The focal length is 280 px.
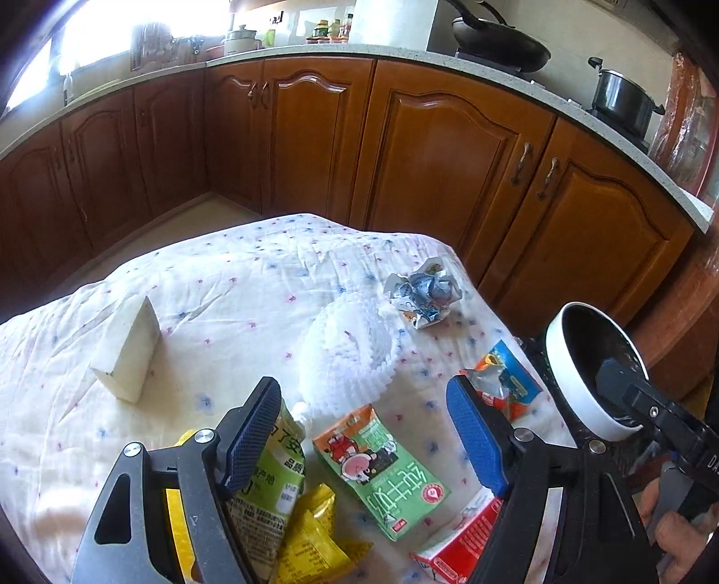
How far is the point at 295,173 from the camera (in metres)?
0.959

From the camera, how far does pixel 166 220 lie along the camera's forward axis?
115.5 cm

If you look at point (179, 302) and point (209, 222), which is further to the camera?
point (209, 222)

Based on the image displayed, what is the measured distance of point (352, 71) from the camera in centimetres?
59.3

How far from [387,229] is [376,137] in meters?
0.300

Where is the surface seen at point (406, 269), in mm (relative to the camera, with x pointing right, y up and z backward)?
(55, 44, -348)

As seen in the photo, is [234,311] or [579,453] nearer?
[579,453]

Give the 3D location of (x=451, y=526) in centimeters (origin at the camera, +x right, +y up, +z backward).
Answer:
(6.8, -16.8, -15.9)

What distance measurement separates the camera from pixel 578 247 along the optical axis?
0.557 metres

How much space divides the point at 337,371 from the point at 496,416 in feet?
0.420

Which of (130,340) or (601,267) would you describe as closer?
(130,340)

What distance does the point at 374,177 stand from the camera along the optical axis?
79.7 cm

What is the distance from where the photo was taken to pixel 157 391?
0.196 m

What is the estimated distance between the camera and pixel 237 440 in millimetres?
71

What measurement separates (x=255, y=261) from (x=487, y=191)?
0.592 meters

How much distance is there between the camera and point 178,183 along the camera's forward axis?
1.055 metres

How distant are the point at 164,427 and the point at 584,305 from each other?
0.522 meters
